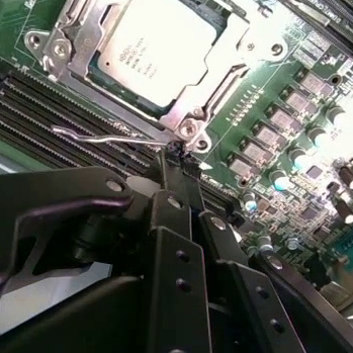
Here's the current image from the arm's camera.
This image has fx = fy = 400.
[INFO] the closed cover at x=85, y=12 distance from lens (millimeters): 170
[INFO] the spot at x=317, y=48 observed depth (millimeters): 187
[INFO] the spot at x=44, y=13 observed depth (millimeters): 175
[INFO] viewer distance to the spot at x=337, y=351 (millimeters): 96
